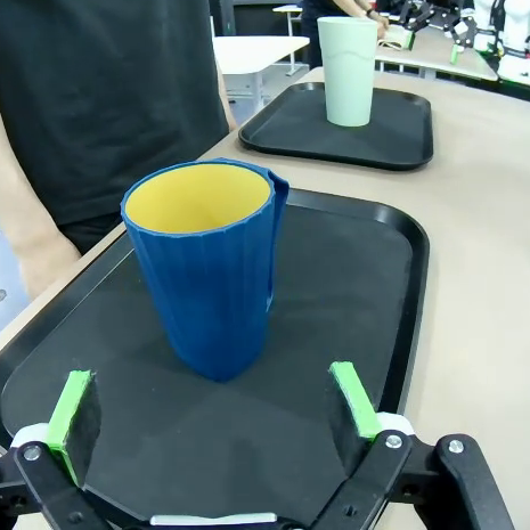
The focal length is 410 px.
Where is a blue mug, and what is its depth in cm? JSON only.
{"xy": [221, 295], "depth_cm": 20.8}
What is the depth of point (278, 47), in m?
1.213
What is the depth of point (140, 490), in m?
0.200
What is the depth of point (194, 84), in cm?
49.8
